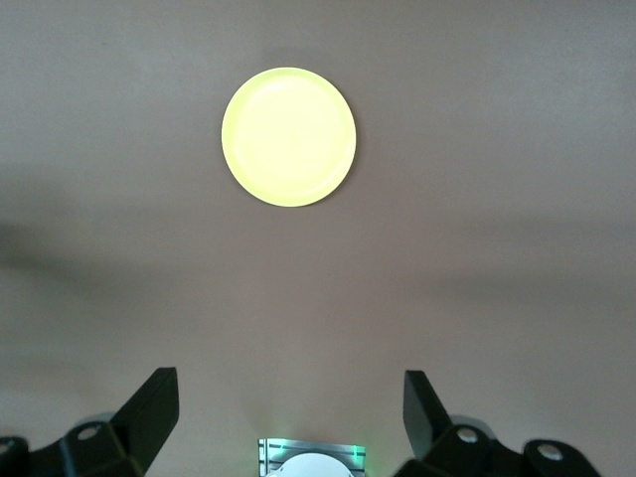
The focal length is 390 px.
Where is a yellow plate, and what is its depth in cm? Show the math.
Position in the image: (288, 134)
Endpoints: (288, 68), (288, 206)
Apparent size = 206 − 68 = 138 px
True size ≈ 18.6 cm
Depth = focal length × true size ÷ apparent size = 390 × 18.6 ÷ 138 = 52.6 cm
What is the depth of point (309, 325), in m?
0.622
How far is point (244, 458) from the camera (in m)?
0.713
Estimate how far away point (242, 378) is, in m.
0.662
